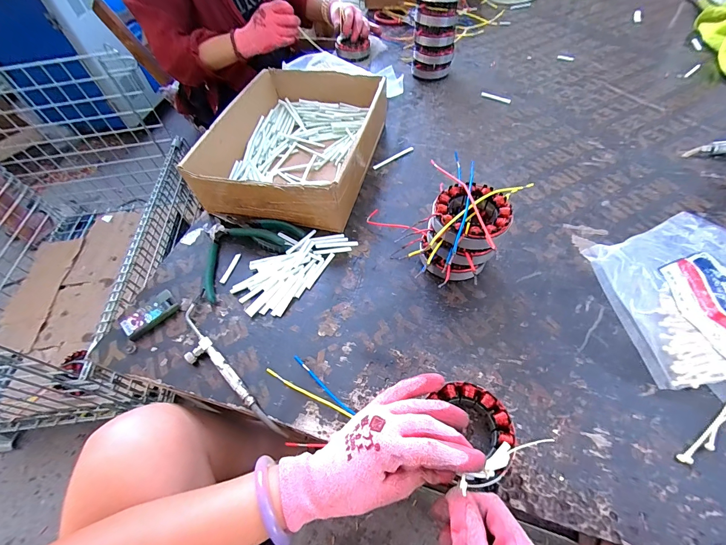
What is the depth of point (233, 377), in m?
0.363
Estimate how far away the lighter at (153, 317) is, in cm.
42.1
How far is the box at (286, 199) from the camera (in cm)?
56.2
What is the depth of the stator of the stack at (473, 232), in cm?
36.9
